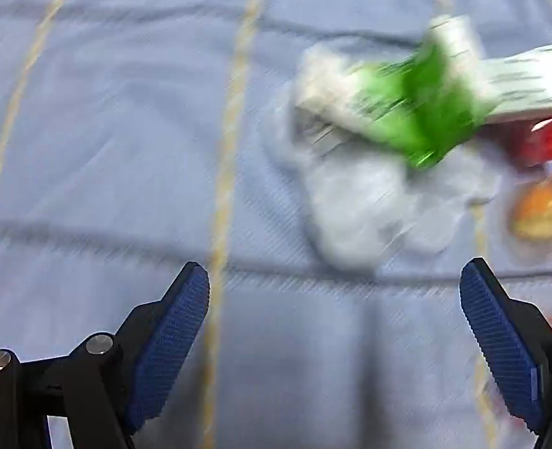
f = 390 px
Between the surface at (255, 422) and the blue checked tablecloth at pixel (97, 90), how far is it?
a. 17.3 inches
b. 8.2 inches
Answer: b. 8.2 inches
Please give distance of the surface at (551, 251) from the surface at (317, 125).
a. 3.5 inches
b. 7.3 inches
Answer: b. 7.3 inches
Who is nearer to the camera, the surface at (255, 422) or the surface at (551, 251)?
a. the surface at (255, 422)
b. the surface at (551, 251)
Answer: a. the surface at (255, 422)
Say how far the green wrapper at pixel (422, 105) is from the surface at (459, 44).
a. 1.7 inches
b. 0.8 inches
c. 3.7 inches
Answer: a. 1.7 inches
